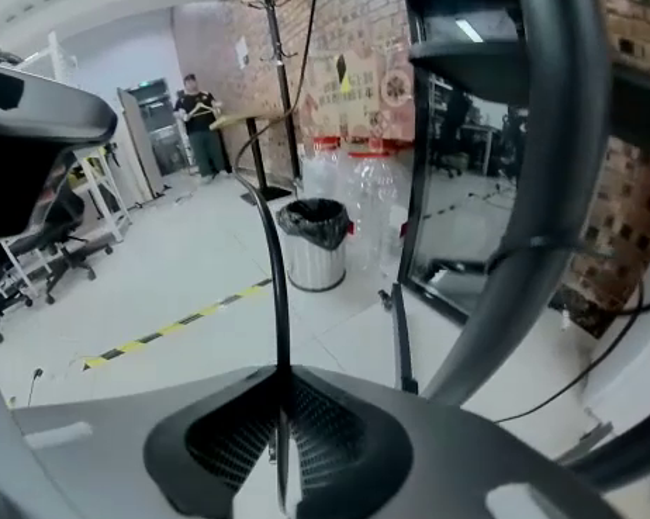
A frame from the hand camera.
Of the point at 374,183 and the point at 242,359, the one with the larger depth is the point at 374,183.
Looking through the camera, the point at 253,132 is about 151.8 centimetres away.
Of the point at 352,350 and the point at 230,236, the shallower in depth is the point at 352,350.
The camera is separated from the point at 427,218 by 58.5 centimetres.
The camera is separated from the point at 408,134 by 52.9 centimetres.
